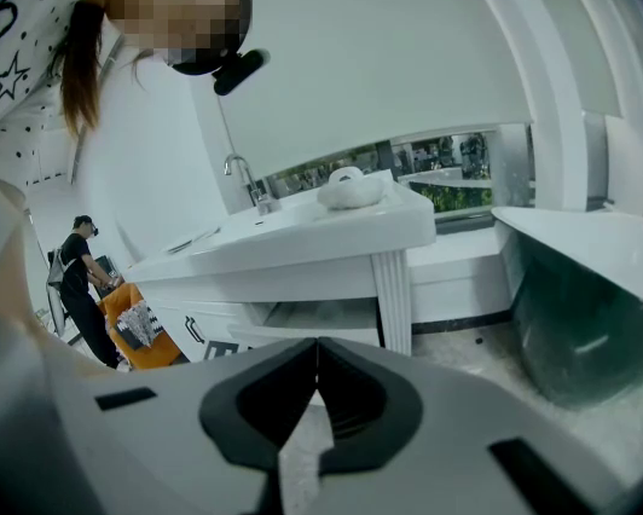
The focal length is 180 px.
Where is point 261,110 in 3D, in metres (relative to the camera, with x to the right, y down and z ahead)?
(-0.300, -0.728, 0.722)

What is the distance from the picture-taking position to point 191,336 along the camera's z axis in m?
0.586

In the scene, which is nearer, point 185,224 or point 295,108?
point 295,108

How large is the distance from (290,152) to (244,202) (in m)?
0.389

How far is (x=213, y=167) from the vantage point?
2.503 ft

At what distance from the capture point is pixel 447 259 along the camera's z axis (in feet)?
2.255

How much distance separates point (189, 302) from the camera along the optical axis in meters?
0.462

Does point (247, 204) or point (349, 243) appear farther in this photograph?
point (247, 204)

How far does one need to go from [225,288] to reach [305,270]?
20.8 cm

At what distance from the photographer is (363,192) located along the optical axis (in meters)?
0.359

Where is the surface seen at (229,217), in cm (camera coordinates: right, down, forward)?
(-46.9, -20.1, 84.9)

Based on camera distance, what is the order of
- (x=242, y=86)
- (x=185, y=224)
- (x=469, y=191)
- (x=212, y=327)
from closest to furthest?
(x=212, y=327) → (x=242, y=86) → (x=185, y=224) → (x=469, y=191)

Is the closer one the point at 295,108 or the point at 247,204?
the point at 295,108

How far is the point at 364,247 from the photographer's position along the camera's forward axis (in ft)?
0.688

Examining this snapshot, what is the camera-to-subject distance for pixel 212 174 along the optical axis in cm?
76.9

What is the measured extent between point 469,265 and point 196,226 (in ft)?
4.662

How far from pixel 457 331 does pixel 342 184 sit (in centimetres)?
95.5

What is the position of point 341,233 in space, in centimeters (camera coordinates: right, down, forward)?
(2.3, -2.7, 21.0)

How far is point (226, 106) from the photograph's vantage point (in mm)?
742

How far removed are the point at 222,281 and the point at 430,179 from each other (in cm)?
147.0

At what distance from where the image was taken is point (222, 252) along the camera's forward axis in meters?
0.276

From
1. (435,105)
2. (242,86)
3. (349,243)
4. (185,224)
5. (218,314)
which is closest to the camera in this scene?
(349,243)

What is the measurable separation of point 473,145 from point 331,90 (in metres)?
1.080
